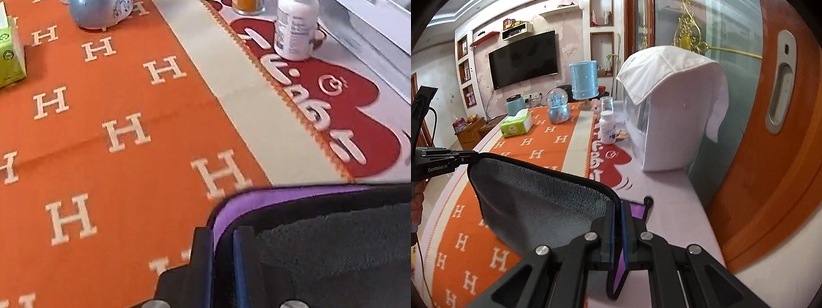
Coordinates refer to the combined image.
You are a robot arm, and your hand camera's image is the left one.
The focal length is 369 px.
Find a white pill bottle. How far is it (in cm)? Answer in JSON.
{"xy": [297, 19], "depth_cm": 41.4}
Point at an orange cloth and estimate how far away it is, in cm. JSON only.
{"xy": [74, 147], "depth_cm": 37.5}
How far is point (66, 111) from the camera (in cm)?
40.9
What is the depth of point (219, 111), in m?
0.404
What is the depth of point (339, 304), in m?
0.212
